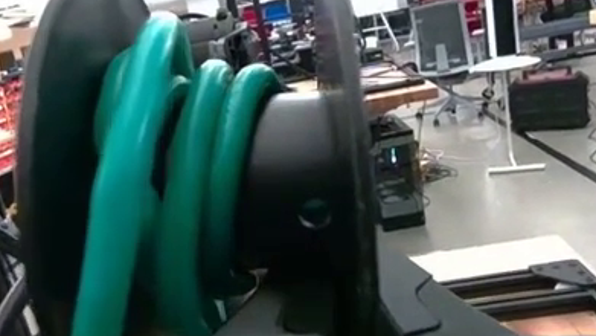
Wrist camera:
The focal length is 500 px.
Q: how much further is the spot at pixel 595,139 than the spot at pixel 380,89 from the cam
(Unit: mm)
A: ~1483 mm
Q: how much further is the spot at pixel 383,89 than the spot at pixel 256,168 from the cam
(Unit: mm)
A: ~2097 mm
Q: how much further is the spot at pixel 480,286 than the spot at pixel 343,246 from the cam
(Unit: mm)
A: ~567 mm
Q: depth of the spot at pixel 64,61
(Unit: mm)
A: ~83 mm
Q: Report the point-to-point distance between the spot at pixel 595,139 and the spot at pixel 383,89. (Unit: mm)
A: ~2345 mm
